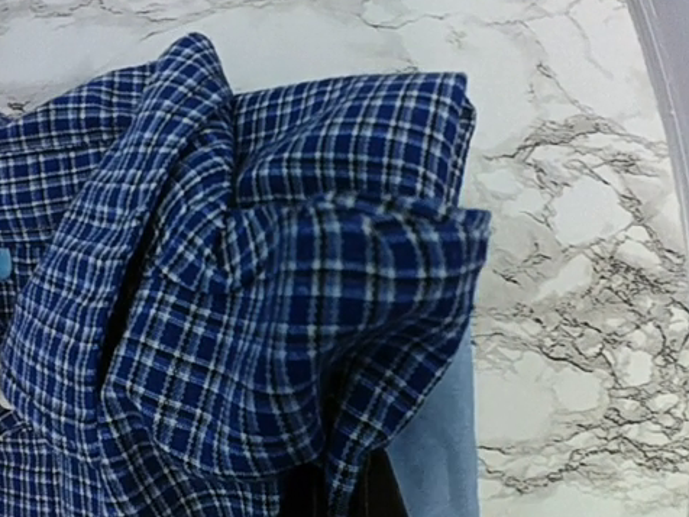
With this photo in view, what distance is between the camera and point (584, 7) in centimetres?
30.1

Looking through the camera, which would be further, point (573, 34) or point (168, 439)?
point (573, 34)

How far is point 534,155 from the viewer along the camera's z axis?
276 millimetres

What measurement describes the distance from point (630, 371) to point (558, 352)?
0.175 feet

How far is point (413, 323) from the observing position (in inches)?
3.14

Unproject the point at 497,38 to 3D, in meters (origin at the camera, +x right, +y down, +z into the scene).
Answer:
(0.100, -0.140, 0.289)

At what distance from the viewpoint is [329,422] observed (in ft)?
0.275

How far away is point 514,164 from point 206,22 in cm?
20.6

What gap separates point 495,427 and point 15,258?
0.234m

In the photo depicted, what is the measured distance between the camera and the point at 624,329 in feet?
0.861

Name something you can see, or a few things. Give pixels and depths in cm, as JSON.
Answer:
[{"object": "checked cloth", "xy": [232, 306], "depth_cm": 8.9}, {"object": "light blue shirt", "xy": [440, 467], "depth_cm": 18.4}]

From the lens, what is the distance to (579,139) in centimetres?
28.1

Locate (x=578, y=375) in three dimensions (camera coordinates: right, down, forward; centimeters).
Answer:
(13.2, 6.7, 25.6)

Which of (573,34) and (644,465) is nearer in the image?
(644,465)

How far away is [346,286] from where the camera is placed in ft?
0.246

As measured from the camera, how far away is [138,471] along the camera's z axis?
90 millimetres

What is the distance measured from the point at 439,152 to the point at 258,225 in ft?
0.126

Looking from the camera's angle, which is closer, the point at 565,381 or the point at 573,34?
the point at 565,381
